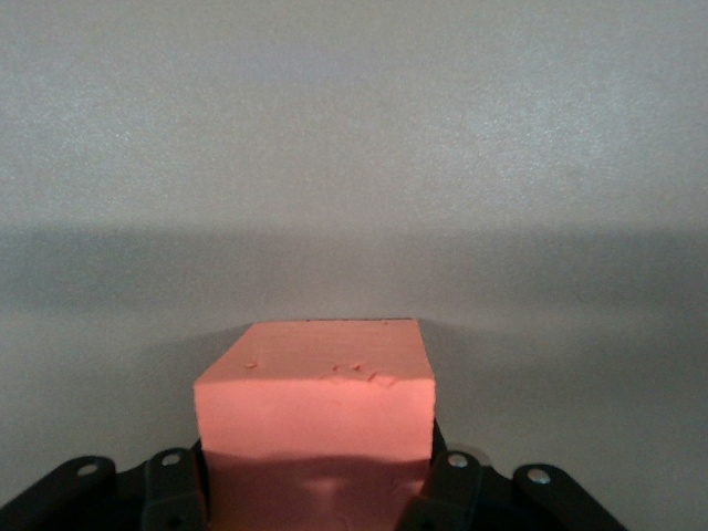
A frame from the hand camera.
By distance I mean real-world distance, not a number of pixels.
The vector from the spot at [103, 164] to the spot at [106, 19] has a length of 0.048 metres.
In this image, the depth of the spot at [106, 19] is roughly 0.143 metres.
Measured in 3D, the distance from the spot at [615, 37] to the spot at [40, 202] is 0.212 metres.
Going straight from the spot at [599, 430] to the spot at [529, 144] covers 0.118 metres.
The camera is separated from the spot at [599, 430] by 0.173 metres.
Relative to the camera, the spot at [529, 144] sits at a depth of 0.154 metres.
